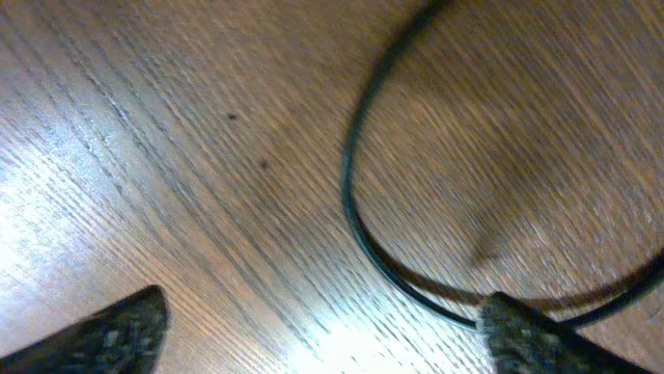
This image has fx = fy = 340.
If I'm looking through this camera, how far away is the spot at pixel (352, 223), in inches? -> Approximately 4.1 inches.
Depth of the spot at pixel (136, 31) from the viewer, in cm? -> 9.4 centimeters, roughly.
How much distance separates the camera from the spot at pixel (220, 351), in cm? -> The camera is 13.0 centimeters from the spot at pixel (220, 351).
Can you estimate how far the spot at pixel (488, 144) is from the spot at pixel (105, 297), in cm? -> 14.5 centimeters
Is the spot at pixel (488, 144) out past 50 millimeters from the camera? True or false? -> true
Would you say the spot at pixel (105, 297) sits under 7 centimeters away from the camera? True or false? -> false
